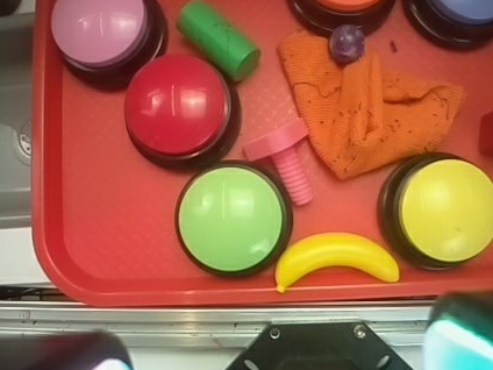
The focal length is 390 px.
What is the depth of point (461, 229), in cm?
25.8
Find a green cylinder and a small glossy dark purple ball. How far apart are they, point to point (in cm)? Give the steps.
Green cylinder: pixel (218, 37), depth ≈ 27.0 cm
Small glossy dark purple ball: pixel (347, 43), depth ≈ 26.8 cm
Offset across the image ≈ 9.2 cm
Depth offset = 27.0 − 26.8 = 0.2 cm
Total distance = √(offset across the image² + depth offset²) = √(9.2² + 0.2²) = 9.2 cm
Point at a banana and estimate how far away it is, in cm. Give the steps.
Location: (336, 260)
Edge pixels: (277, 265), (390, 254)
Apparent span = √((390 − 277)² + (265 − 254)²) = 114 px
Physical span ≈ 8.2 cm
Distance from the camera = focal length × physical span ÷ apparent span = 390 × 8.2 ÷ 114 = 28.1 cm
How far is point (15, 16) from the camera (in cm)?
30.6
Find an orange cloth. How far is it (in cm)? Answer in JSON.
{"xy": [377, 107], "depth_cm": 25.6}
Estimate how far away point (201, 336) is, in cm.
28.8
